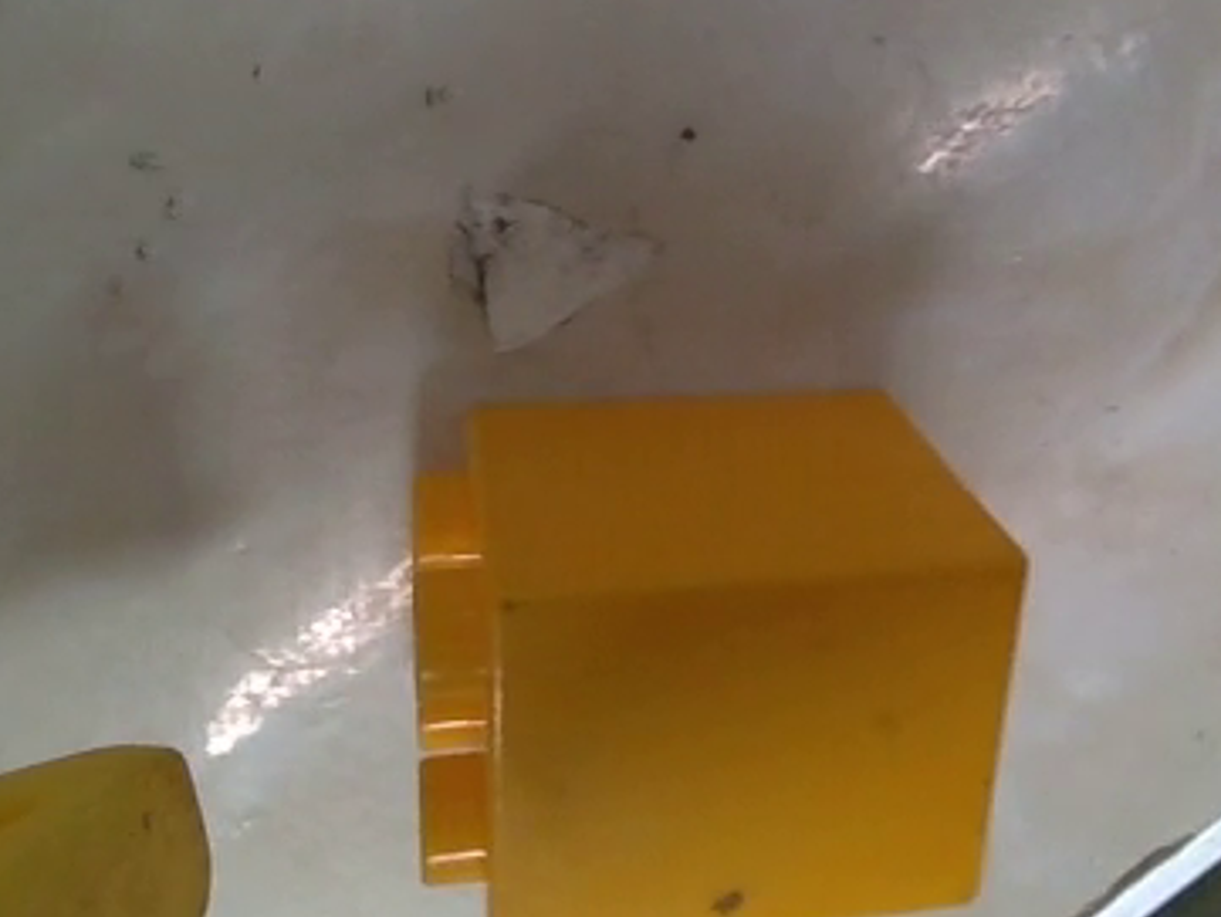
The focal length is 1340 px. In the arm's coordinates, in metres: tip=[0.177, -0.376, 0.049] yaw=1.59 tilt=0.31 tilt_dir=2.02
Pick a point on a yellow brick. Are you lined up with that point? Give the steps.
Yellow brick: pixel (715, 671)
Going straight down, the gripper lands at: (757, 802)
Gap right in the picture ≈ -0.003 m
Gap up in the picture ≈ 0.011 m
Picture right, in the arm's axes = (cos(yaw), sin(yaw)) = (cos(1.59), sin(1.59)) = (-0.019, 1.000)
Picture up, in the arm's axes = (-sin(yaw), cos(yaw)) = (-1.000, -0.019)
Move = gap right · picture right + gap up · picture up = -0.003 · (-0.019, 1.000) + 0.011 · (-1.000, -0.019) = (-0.011, -0.003) m
Goal = tip + move = (0.177, -0.376) + (-0.011, -0.003) = (0.166, -0.379) m
Distance to move = √((-0.011)² + (-0.003)²) = 0.011 m
Lined up (within 0.02 m)? 0.011 < 0.02, so yes
